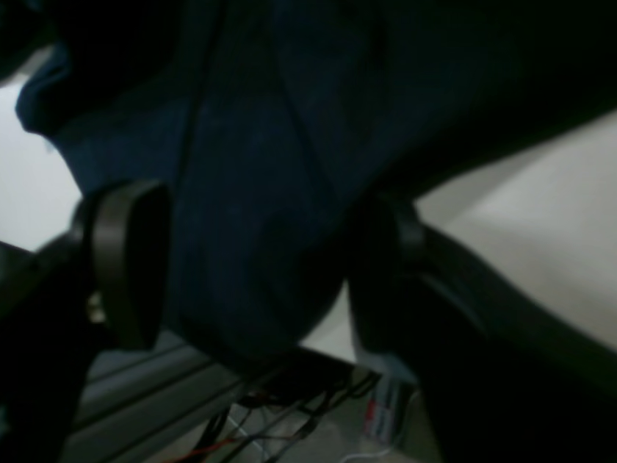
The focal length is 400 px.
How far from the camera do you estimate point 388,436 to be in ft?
2.449

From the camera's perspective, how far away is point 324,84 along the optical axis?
12.2 cm

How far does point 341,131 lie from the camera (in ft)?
0.383

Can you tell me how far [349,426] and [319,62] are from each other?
78.7cm

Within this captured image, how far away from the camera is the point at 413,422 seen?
2.394ft

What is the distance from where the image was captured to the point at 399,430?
0.739 metres

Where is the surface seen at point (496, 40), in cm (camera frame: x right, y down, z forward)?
(4.4, -4.5, 10.2)

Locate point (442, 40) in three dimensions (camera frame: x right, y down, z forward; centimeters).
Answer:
(3.3, -4.8, 10.7)

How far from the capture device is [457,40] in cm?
10.6

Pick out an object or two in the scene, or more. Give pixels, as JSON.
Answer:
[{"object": "dark cloth", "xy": [253, 211]}]

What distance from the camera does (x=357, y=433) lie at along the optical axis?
0.776 m

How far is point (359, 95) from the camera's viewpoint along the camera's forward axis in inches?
4.63
